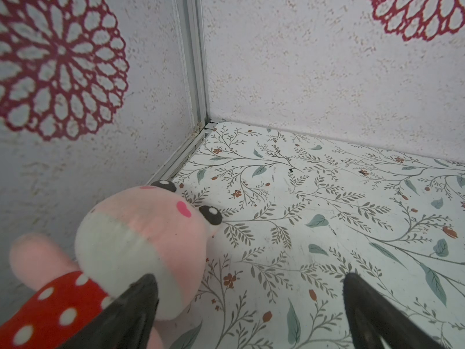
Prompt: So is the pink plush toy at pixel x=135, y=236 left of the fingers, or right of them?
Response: left

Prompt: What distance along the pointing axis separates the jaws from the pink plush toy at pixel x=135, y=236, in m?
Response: The pink plush toy at pixel x=135, y=236 is 0.047 meters ahead.

